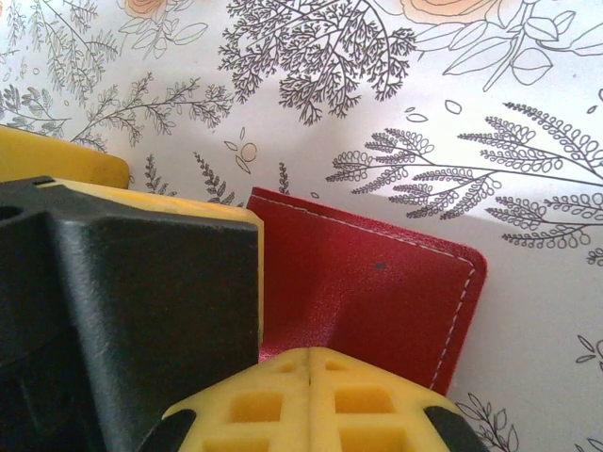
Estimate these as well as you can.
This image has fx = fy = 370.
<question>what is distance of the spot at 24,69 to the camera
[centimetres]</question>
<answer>24cm</answer>
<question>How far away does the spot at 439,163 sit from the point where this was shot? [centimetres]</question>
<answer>10cm</answer>
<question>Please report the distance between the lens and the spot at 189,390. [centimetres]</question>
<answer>7cm</answer>
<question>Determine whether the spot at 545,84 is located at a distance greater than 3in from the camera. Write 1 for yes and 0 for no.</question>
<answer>1</answer>
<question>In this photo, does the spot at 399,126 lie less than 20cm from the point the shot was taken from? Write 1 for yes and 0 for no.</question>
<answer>1</answer>
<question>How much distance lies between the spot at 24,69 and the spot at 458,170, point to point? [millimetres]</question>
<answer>274mm</answer>
